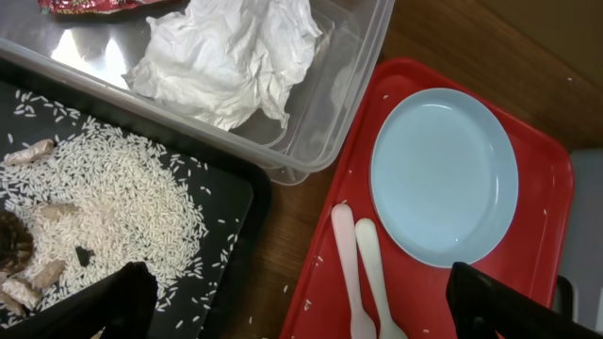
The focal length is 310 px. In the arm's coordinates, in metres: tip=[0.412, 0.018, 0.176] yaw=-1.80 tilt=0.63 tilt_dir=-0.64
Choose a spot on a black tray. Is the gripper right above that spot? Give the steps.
Black tray: at (239, 201)
Going straight down, the gripper lands at: (243, 230)
Gap right in the image ≈ -0.004 m
Gap up in the image ≈ 0.026 m
Image right, in the arm's axes = (cos(yaw), sin(yaw)) = (cos(-1.80), sin(-1.80)) = (-0.227, -0.974)
Image up, in the arm's axes = (-sin(yaw), cos(yaw)) = (0.974, -0.227)
Move = gap right × image right + gap up × image up = -0.004 × (-0.227, -0.974) + 0.026 × (0.974, -0.227) = (0.026, -0.002) m
New position = tip + move = (0.412, 0.018) + (0.026, -0.002) = (0.438, 0.016) m
Distance to move = √(0.026² + (-0.002)²) = 0.026 m
Lined up (within 0.02 m)? 0.026 ≥ 0.02, so no
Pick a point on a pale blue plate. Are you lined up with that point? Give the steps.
Pale blue plate: at (445, 184)
Going straight down, the gripper lands at: (243, 230)
Gap right in the image ≈ 0.216 m
Gap up in the image ≈ 0.047 m
Image right, in the arm's axes = (cos(yaw), sin(yaw)) = (cos(-1.80), sin(-1.80)) = (-0.227, -0.974)
Image up, in the arm's axes = (-sin(yaw), cos(yaw)) = (0.974, -0.227)
Move = gap right × image right + gap up × image up = 0.216 × (-0.227, -0.974) + 0.047 × (0.974, -0.227) = (-0.003, -0.221) m
New position = tip + move = (0.412, 0.018) + (-0.003, -0.221) = (0.409, -0.203) m
Distance to move = √((-0.003)² + (-0.221)²) = 0.221 m
Lined up (within 0.02 m)? 0.221 ≥ 0.02, so no
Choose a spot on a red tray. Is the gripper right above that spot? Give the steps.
Red tray: at (522, 262)
Going straight down, the gripper lands at: (243, 230)
Gap right in the image ≈ 0.325 m
Gap up in the image ≈ -0.042 m
Image right, in the arm's axes = (cos(yaw), sin(yaw)) = (cos(-1.80), sin(-1.80)) = (-0.227, -0.974)
Image up, in the arm's axes = (-sin(yaw), cos(yaw)) = (0.974, -0.227)
Move = gap right × image right + gap up × image up = 0.325 × (-0.227, -0.974) + (-0.042) × (0.974, -0.227) = (-0.115, -0.307) m
New position = tip + move = (0.412, 0.018) + (-0.115, -0.307) = (0.297, -0.289) m
Distance to move = √((-0.115)² + (-0.307)²) = 0.328 m
Lined up (within 0.02 m)? 0.328 ≥ 0.02, so no
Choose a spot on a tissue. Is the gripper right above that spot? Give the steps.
Tissue: at (224, 62)
Going straight down, the gripper lands at: (243, 230)
Gap right in the image ≈ -0.023 m
Gap up in the image ≈ 0.132 m
Image right, in the arm's axes = (cos(yaw), sin(yaw)) = (cos(-1.80), sin(-1.80)) = (-0.227, -0.974)
Image up, in the arm's axes = (-sin(yaw), cos(yaw)) = (0.974, -0.227)
Move = gap right × image right + gap up × image up = -0.023 × (-0.227, -0.974) + 0.132 × (0.974, -0.227) = (0.134, -0.008) m
New position = tip + move = (0.412, 0.018) + (0.134, -0.008) = (0.546, 0.010) m
Distance to move = √(0.134² + (-0.008)²) = 0.134 m
Lined up (within 0.02 m)? 0.134 ≥ 0.02, so no
